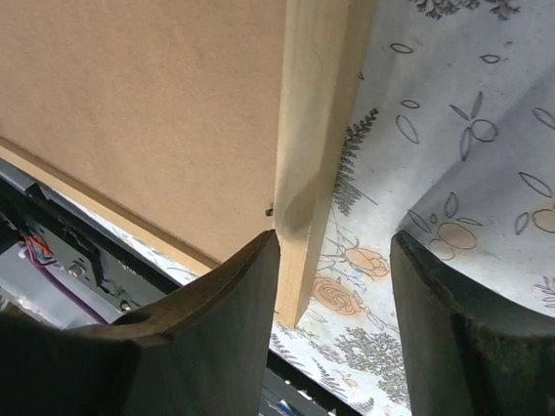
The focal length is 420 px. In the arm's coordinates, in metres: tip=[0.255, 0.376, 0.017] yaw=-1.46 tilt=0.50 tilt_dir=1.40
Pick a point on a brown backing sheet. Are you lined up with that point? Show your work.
Brown backing sheet: pixel (103, 50)
Where the gripper would land: (348, 218)
Error right in the picture ~ -0.095 m
Error up in the picture ~ 0.050 m
Picture right, in the arm's axes = (cos(yaw), sin(yaw)) = (cos(-1.46), sin(-1.46)) = (0.111, -0.994)
Picture up, in the arm's axes = (-sin(yaw), cos(yaw)) = (0.994, 0.111)
Move = error right * picture right + error up * picture up = -0.095 * (0.111, -0.994) + 0.050 * (0.994, 0.111) = (0.039, 0.100) m
New position = tip + move = (0.255, 0.376) + (0.039, 0.100) = (0.294, 0.476) m
Length of the move = sqrt(0.039**2 + 0.100**2) = 0.107 m
Lined up (within 0.02 m)? 0.107 >= 0.02, so no
